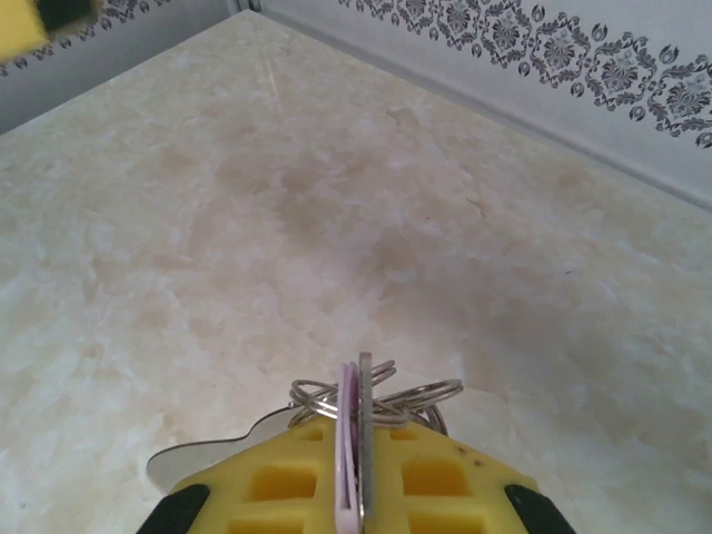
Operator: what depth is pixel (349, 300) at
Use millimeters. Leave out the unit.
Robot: 361
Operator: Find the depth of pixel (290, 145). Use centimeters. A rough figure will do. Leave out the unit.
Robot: 48
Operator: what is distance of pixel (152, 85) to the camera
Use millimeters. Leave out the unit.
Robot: 570
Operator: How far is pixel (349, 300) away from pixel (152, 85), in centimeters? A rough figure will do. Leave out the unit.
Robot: 43
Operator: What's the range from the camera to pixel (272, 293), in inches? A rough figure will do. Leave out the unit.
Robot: 15
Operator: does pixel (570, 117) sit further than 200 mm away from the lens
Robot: yes
